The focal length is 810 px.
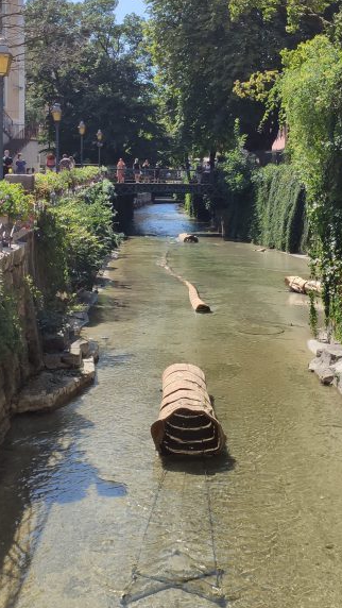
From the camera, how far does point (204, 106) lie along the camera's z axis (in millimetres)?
35444

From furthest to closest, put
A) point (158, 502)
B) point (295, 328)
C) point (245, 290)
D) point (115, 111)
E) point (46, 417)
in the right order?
point (115, 111) > point (245, 290) > point (295, 328) > point (46, 417) > point (158, 502)

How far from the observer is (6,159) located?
96.2ft

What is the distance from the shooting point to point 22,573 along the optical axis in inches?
285

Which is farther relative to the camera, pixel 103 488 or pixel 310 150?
pixel 310 150

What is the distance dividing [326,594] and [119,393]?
5.88 metres

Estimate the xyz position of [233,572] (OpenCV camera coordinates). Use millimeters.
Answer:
(537, 2277, 7180)

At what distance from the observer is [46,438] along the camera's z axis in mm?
10476

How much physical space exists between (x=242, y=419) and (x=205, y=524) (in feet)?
10.6

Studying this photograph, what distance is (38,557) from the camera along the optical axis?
24.6 feet

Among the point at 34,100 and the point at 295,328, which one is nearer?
the point at 295,328

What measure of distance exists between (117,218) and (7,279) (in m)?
30.6

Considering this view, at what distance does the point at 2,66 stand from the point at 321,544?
936 cm

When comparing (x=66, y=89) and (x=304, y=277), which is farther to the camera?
(x=66, y=89)

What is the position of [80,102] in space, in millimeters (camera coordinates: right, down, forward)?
(-5744, -12677, 50097)

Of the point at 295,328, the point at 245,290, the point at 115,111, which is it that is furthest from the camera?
the point at 115,111

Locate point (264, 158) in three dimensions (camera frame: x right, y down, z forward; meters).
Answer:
(4.46, -6.87, 37.72)

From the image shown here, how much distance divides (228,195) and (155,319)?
2174 centimetres

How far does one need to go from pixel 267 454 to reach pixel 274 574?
2.80 metres

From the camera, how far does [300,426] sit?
10.9 m

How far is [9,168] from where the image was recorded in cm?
2823

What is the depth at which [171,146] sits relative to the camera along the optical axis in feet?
166

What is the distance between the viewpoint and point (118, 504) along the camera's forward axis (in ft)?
27.9
